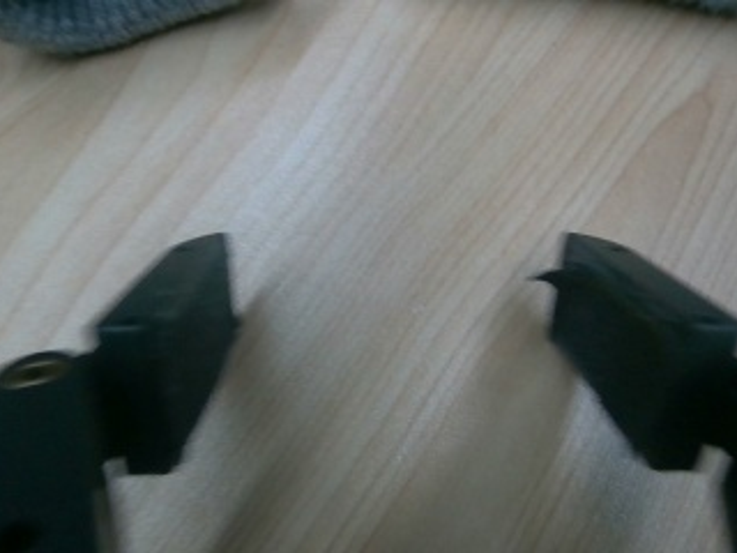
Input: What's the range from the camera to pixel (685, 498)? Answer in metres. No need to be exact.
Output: 0.09 metres
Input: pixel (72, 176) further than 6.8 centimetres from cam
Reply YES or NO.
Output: YES
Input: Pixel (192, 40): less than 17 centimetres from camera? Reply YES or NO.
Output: YES
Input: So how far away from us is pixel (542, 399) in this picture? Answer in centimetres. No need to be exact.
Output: 10 centimetres
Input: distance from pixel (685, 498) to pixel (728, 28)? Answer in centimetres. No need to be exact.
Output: 12 centimetres
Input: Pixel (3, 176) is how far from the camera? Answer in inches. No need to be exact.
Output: 5 inches
